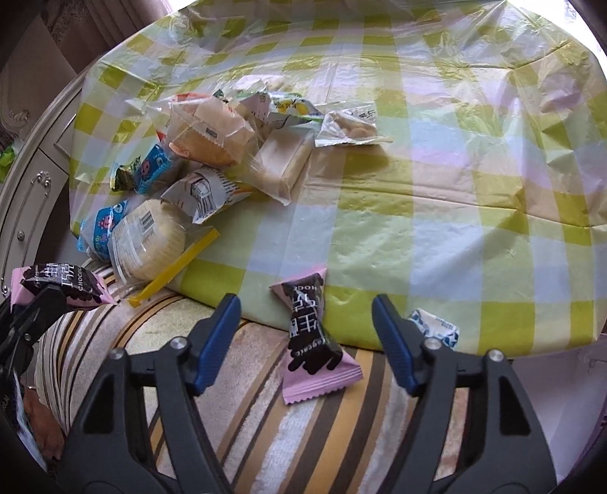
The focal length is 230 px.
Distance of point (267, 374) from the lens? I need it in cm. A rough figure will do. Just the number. 11
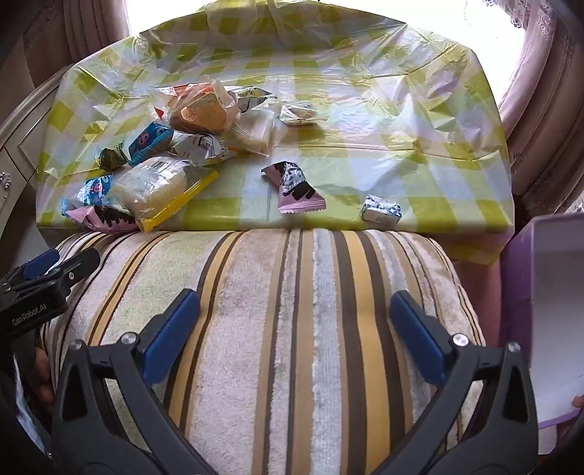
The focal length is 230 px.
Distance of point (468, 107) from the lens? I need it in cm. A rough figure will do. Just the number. 26
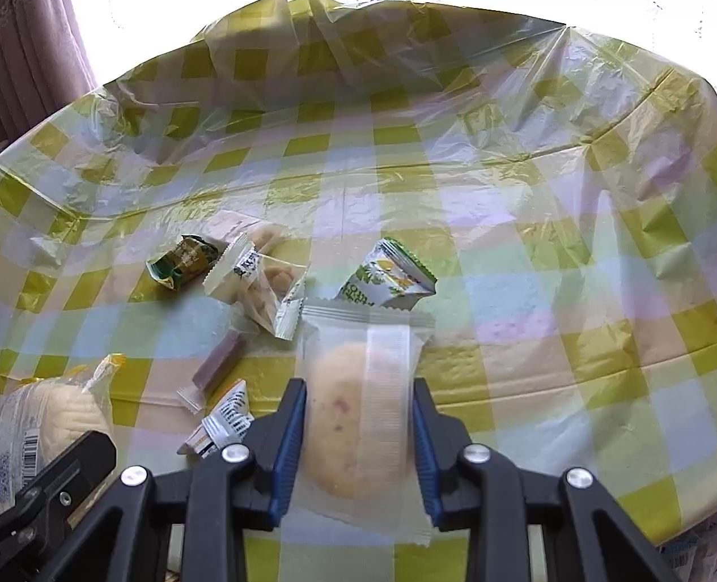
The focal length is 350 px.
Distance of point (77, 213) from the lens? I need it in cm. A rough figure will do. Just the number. 37
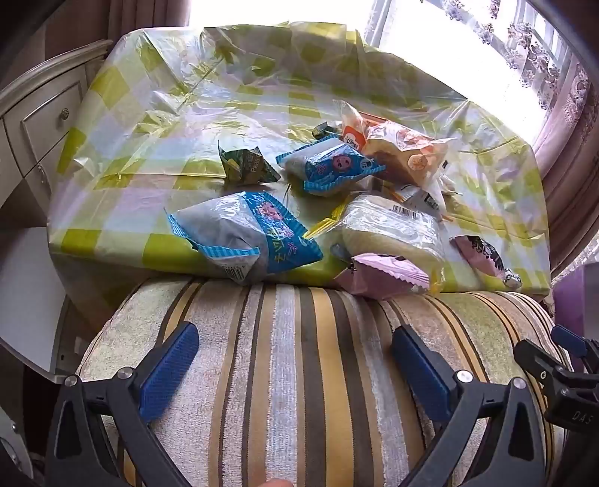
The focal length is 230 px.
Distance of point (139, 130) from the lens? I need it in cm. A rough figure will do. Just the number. 23
